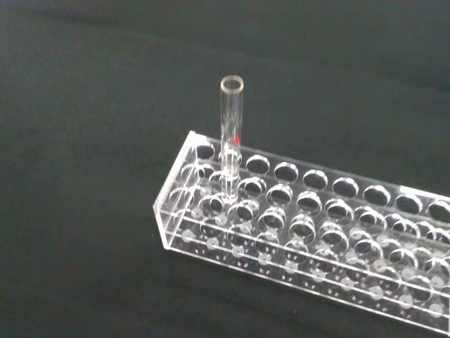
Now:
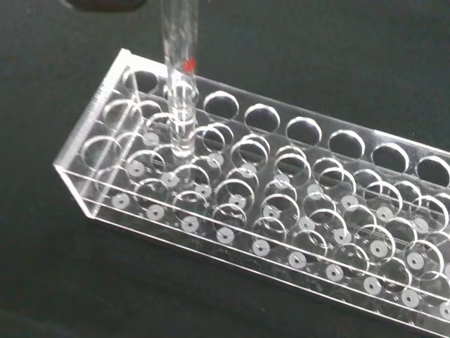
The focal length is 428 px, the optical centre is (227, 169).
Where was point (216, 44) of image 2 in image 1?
[249, 121]
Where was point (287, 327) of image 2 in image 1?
[314, 324]
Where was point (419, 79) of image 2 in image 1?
[406, 140]
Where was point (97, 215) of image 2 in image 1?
[172, 246]
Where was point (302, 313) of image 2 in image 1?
[325, 314]
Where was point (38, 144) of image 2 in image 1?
[127, 198]
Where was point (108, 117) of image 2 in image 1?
[182, 176]
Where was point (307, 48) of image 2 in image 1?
[318, 121]
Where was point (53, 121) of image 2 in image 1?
[136, 182]
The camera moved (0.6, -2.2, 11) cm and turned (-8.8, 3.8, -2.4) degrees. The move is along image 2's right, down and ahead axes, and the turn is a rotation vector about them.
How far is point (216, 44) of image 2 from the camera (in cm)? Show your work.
In image 1: (249, 121)
Lens distortion: small
Without the rotation = (249, 121) rotated by (8.8, -3.8, 2.4) degrees = (224, 53)
Disparity in y = 53 − 44 = 9 px, too small to triangulate
Estimated depth ≈ 35.0 cm
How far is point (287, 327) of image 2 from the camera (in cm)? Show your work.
In image 1: (314, 324)
Lens distortion: small
Without the rotation = (314, 324) rotated by (8.8, -3.8, 2.4) degrees = (277, 255)
Disparity in y = 255 − 327 = -72 px
Pixels from centre = 255 − 169 = 86 px
Depth = (focal length × move down − pixels from centre × move ahead) / disparity = (428 × (-2.2) − 86 × 11) / (-72) = (-941.6 − 946) / (-72) = -1887.6 / (-72) = 26.2 cm
